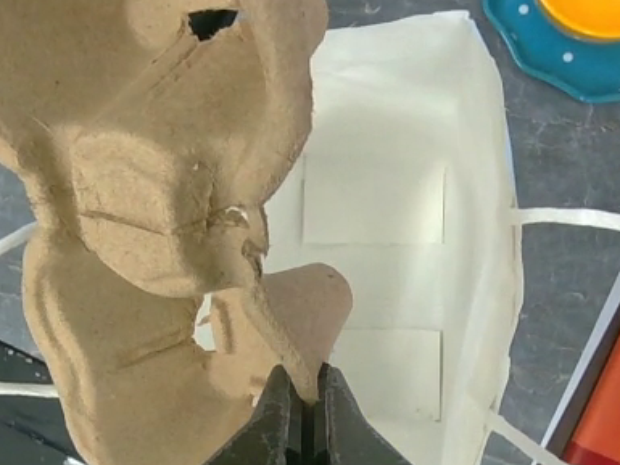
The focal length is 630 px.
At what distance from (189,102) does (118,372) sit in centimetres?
9.3

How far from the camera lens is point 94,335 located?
0.175 m

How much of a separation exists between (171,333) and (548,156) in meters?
0.373

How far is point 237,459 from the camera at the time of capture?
8.7 centimetres

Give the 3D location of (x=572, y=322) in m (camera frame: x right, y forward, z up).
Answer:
(0.198, 0.467, -0.068)

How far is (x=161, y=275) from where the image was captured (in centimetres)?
13.5

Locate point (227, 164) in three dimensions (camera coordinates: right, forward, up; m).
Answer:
(-0.016, 0.122, 0.013)

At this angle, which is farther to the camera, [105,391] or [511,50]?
[511,50]

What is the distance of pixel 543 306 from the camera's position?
0.471m

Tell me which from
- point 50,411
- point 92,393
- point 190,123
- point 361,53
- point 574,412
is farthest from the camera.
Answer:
point 50,411

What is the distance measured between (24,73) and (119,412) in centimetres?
9.9

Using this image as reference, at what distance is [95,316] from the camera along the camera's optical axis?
174 millimetres

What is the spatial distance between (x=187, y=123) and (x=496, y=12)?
41.3 centimetres

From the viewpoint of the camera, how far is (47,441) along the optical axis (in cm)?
52.9

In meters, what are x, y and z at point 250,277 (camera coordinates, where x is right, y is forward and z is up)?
(-0.012, 0.126, -0.009)

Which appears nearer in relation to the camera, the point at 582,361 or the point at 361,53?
the point at 361,53

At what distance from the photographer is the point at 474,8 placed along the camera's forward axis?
1.625 feet

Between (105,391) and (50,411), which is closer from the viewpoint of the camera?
(105,391)

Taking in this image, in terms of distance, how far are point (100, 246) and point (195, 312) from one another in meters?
0.050

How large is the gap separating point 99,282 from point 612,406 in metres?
0.411

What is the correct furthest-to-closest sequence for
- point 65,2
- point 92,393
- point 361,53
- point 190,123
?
point 361,53 → point 92,393 → point 65,2 → point 190,123

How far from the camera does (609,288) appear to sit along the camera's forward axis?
0.463 m

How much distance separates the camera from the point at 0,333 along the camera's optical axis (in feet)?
1.786
